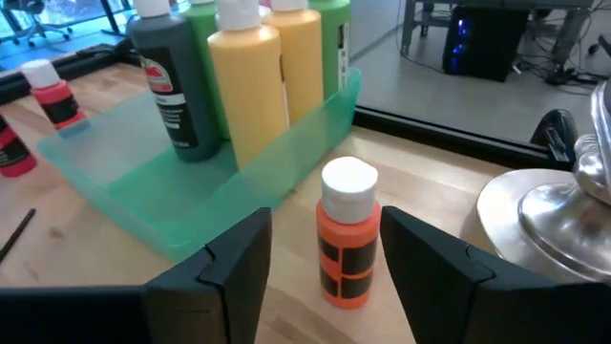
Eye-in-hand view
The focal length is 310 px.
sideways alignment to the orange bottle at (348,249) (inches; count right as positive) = +0.5
